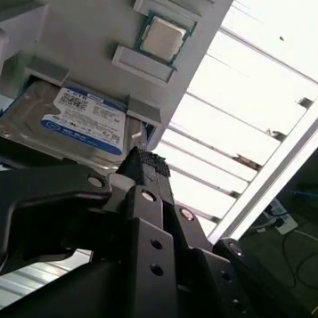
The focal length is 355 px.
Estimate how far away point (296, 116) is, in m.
0.35
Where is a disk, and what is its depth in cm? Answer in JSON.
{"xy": [79, 121], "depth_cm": 26.2}
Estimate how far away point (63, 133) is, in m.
0.24
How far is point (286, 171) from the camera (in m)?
0.38
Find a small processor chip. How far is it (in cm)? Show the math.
Position in the image: (161, 37)
Edges: (145, 31), (179, 47)
Size in pixels = sqrt((179 - 145)^2 + (47 - 31)^2) = 38 px
Physical size: about 3.2 cm
Depth = focal length * physical size / size in pixels = 355 * 3.2 / 38 = 29.9 cm
